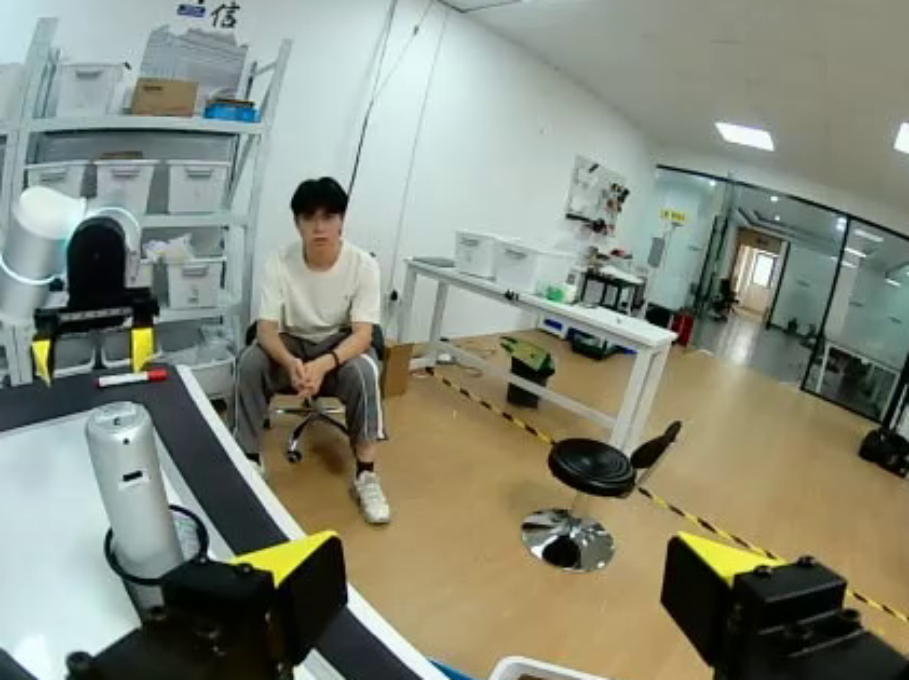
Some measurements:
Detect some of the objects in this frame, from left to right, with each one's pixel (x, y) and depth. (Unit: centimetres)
cardboard box: [152, 96]; 122.3 cm
white plastic bin: [195, 186]; 148.7 cm
white plastic bin: [195, 283]; 168.1 cm
black office chair: [324, 406]; 211.8 cm
white plastic bin: [473, 251]; 243.8 cm
black office chair: [571, 540]; 168.8 cm
white table: [653, 344]; 189.7 cm

